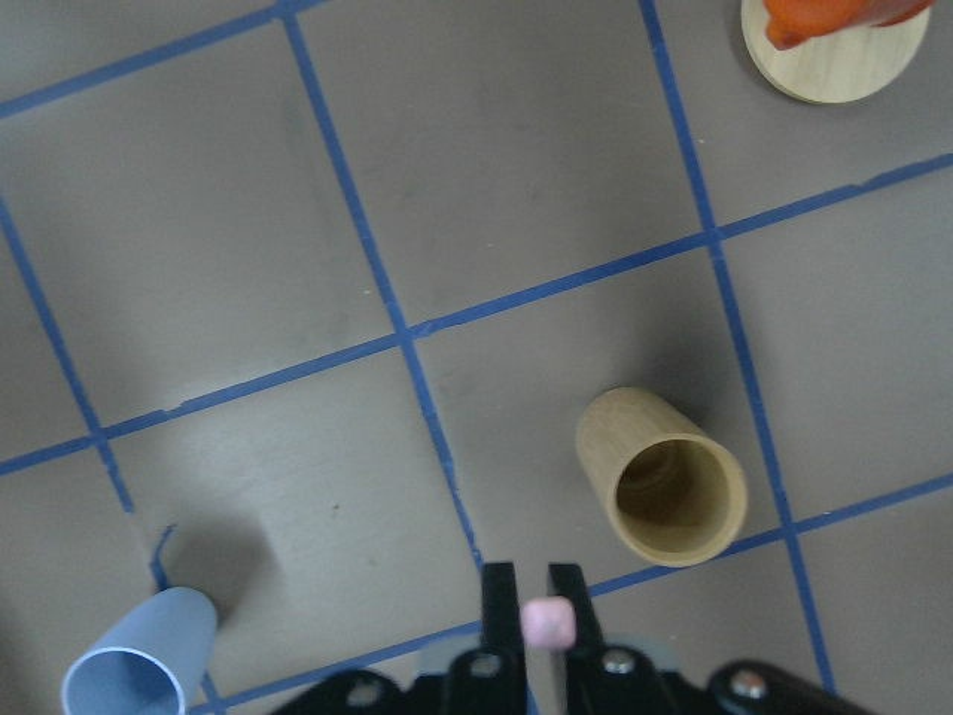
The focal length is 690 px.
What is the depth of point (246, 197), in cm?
49.3
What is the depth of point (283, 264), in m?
0.502
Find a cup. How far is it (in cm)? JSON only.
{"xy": [670, 487], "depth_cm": 47.6}
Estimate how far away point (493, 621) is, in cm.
13.1
